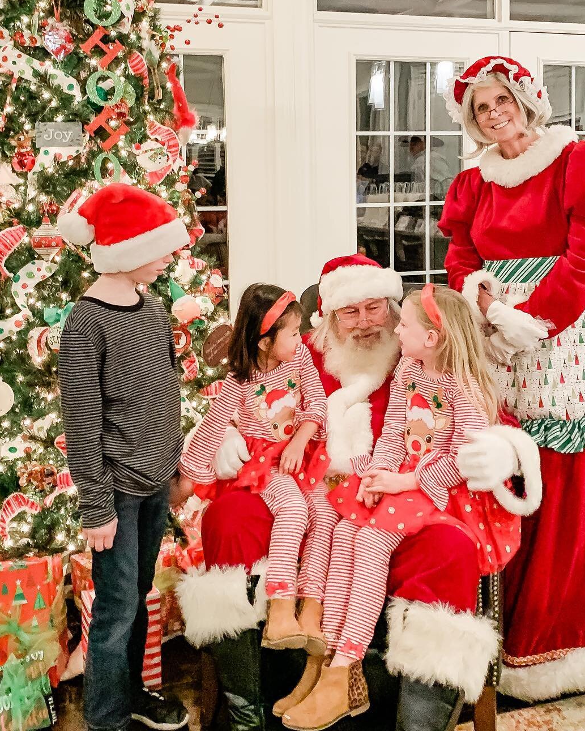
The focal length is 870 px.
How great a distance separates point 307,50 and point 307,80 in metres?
0.14

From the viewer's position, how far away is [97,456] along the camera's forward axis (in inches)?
71.4

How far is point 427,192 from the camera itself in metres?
4.43

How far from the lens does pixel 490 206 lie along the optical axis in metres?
2.32

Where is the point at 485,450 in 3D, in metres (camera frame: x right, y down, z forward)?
(0.42, 0.19, 1.90)

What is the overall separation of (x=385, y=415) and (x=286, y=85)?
2.35m

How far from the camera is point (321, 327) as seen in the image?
7.70 feet

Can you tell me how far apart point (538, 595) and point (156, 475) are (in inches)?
41.4

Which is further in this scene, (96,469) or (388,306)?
(388,306)

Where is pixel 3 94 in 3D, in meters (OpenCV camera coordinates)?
(-0.83, -0.78, 2.56)

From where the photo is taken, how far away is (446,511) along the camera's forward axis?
1.95m

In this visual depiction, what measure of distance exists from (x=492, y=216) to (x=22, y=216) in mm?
1345

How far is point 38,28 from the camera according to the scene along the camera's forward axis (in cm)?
256

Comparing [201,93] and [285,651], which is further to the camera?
[201,93]

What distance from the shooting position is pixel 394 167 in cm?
435

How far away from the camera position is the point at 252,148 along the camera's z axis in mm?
4020

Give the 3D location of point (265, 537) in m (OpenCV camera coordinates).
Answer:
(-0.06, 0.39, 1.99)

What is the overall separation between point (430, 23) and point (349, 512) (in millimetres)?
3060

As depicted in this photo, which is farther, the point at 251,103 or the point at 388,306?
the point at 251,103

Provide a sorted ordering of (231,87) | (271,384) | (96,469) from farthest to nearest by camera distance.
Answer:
1. (231,87)
2. (271,384)
3. (96,469)

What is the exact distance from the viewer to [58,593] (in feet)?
7.57

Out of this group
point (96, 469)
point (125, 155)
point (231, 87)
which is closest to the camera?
point (96, 469)

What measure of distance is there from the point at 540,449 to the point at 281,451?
2.23 ft
